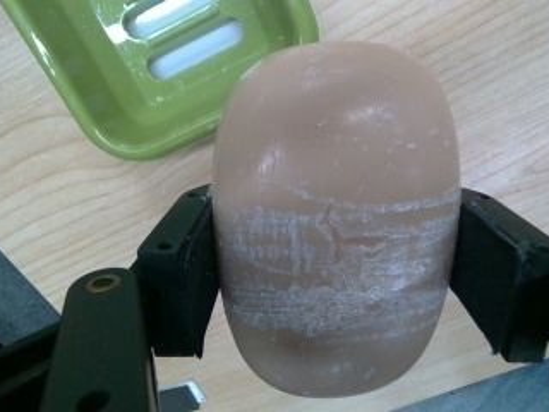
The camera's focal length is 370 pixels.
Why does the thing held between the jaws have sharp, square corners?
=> It doesn't, as its corners are smooth and rounded.
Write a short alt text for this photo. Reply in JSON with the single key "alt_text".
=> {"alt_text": "A black gripper holding a worn tan bar of soap beside a green soap dish."}
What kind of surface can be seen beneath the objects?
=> It is a light surface with a wood grain pattern.
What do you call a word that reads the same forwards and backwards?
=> A word that reads the same in both directions is called a palindrome.
Distance of the green soap dish at column 155, row 78 from the lens? Report lengths in cm. Round it. Spell it out.
=> Sixteen centimetres.
